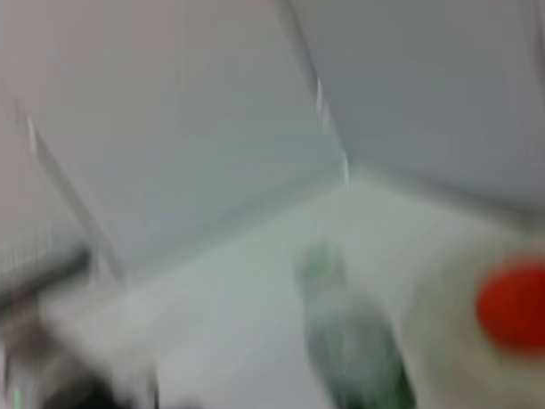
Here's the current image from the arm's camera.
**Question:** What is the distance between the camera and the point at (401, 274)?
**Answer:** 54.7 cm

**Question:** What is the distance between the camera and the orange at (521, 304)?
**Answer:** 40.5 cm

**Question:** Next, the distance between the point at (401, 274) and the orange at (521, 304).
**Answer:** 15.2 cm

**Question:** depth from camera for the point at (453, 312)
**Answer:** 43.6 cm

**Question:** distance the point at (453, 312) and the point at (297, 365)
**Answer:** 14.3 cm

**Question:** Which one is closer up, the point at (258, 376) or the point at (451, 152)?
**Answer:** the point at (258, 376)

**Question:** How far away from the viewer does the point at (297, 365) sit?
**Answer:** 47.9 cm

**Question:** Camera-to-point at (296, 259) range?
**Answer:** 63.7 cm

